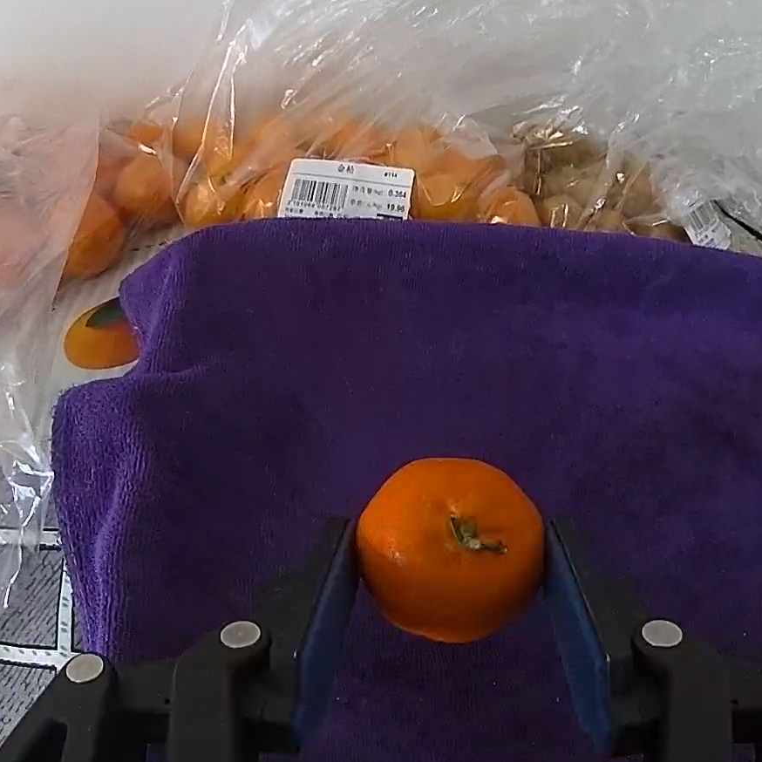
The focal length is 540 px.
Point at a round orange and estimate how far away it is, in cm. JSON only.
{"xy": [450, 540], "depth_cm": 10.1}
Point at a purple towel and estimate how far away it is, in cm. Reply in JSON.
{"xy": [717, 414], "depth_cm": 20.3}
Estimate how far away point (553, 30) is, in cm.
22.7
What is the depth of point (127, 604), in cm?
10.4
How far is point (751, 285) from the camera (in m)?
0.22
